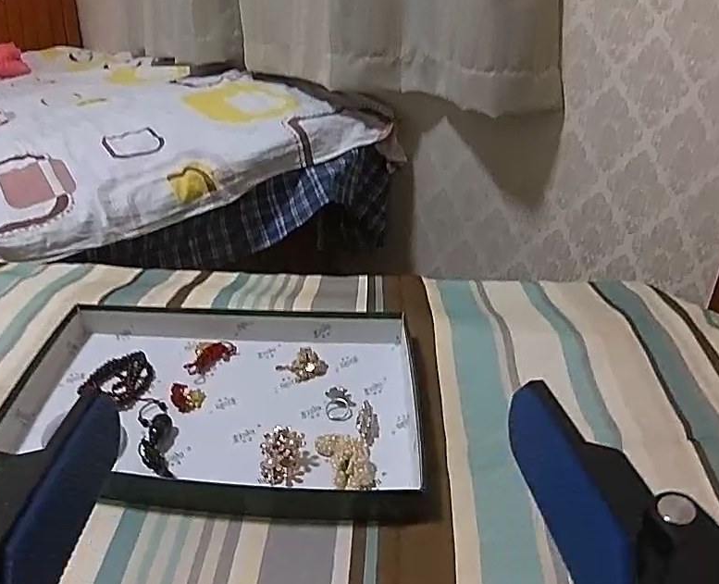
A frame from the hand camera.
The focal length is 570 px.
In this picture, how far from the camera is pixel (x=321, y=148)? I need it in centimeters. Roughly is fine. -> 108
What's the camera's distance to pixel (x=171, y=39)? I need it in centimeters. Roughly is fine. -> 149
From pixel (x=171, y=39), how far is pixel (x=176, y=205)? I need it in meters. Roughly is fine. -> 0.86
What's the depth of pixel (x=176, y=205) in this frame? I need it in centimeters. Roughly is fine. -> 91
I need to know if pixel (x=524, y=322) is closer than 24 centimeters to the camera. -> No.
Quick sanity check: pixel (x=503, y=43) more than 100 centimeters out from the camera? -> No.
